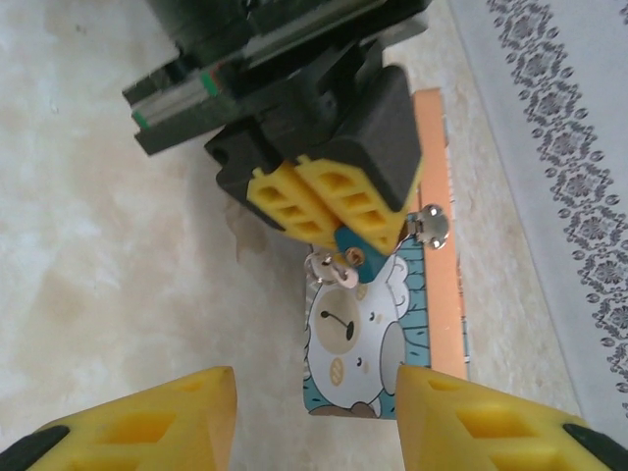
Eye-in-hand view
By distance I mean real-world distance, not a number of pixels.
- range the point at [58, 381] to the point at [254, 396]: 0.106 metres
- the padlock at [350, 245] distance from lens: 0.151 metres
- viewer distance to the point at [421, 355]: 0.163 metres
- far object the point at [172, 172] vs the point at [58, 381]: The point at [172, 172]
